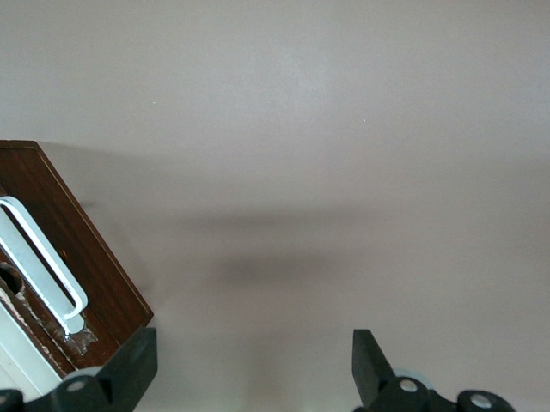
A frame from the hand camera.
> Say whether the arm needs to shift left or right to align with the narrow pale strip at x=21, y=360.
left
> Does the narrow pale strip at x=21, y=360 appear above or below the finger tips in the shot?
below
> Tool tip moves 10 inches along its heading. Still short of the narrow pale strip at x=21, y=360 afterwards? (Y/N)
N
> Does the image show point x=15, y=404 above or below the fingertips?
below
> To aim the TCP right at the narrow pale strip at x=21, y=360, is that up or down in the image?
down
